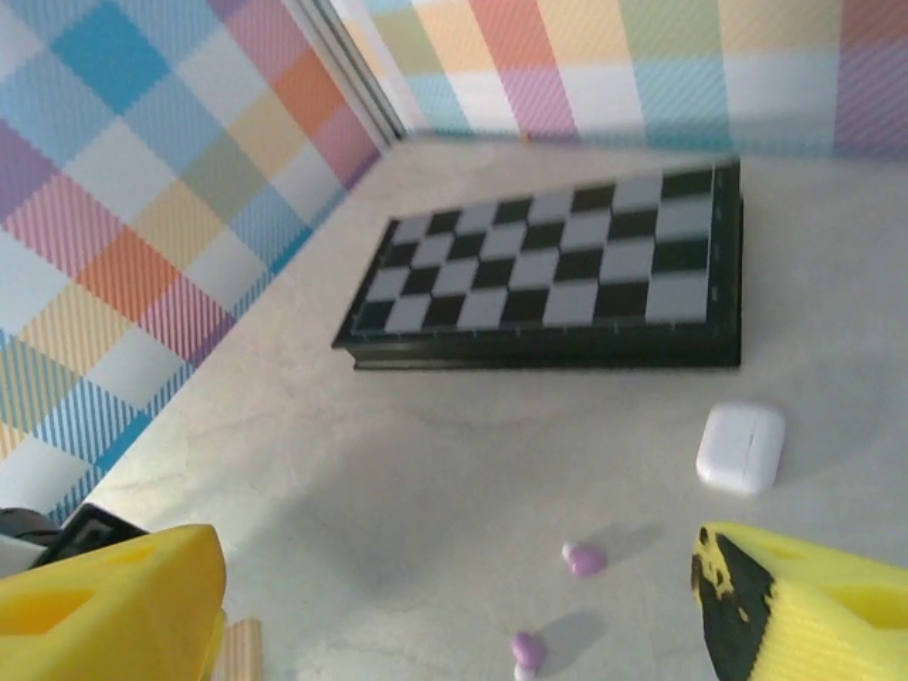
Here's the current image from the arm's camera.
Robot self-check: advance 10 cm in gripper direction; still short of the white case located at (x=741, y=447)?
yes
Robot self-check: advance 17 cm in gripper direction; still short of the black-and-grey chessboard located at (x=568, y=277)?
yes
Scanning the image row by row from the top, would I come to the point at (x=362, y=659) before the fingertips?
no
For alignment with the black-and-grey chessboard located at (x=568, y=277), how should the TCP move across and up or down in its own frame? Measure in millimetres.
right: 97 mm, down: 83 mm
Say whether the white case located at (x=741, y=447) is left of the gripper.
no
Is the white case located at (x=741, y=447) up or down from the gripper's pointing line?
down
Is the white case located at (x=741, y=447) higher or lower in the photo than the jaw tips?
higher
